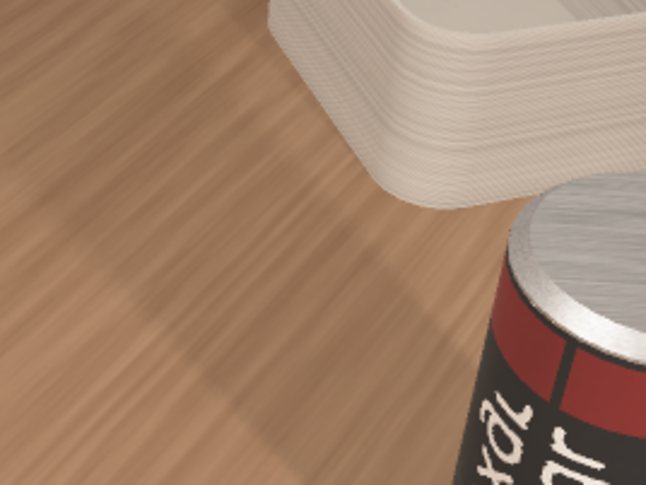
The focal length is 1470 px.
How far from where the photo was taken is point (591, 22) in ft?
1.65

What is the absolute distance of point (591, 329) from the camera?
303 millimetres

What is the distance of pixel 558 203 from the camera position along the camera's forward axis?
332 mm

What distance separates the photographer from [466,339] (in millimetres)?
478

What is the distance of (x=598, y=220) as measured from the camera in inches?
12.95

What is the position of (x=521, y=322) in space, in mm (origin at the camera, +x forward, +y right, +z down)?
(317, 43, 17)

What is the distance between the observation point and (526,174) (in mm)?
536

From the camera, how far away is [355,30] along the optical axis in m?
0.53

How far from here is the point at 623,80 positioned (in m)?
0.53

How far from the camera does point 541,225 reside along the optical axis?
1.068 feet
